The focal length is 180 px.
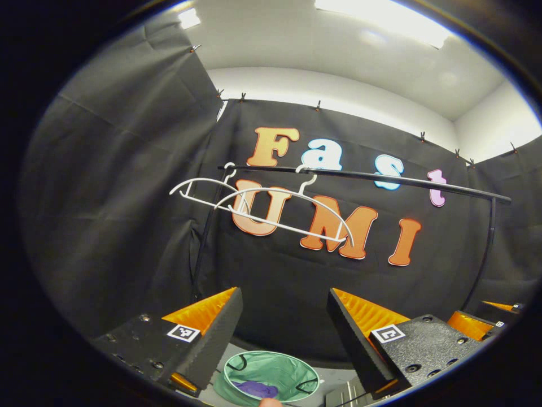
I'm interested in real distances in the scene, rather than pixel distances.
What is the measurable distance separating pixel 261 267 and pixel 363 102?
1488 millimetres

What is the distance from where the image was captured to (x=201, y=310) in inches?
3.85

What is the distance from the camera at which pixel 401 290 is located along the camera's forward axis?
0.588m

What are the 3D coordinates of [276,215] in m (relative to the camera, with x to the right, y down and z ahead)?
(0.024, 0.062, 0.805)

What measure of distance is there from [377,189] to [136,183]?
102.0 cm

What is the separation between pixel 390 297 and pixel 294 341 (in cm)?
52.7

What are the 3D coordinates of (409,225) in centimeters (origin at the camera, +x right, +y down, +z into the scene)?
(61.0, 10.8, 62.2)

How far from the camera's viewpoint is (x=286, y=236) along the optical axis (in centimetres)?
74.3

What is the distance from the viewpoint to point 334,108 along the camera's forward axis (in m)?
0.924

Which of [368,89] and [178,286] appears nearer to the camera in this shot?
[178,286]

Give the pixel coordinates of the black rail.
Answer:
(379, 176)

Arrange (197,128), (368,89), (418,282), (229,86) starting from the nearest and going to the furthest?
(418,282) < (197,128) < (368,89) < (229,86)

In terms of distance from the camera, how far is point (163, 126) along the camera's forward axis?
2.066 ft

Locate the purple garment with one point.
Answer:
(257, 389)

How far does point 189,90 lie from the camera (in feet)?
2.196

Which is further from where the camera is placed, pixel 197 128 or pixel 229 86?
pixel 229 86

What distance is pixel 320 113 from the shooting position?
0.880 metres

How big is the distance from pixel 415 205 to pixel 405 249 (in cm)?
23.7

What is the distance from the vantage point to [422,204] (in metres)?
0.629
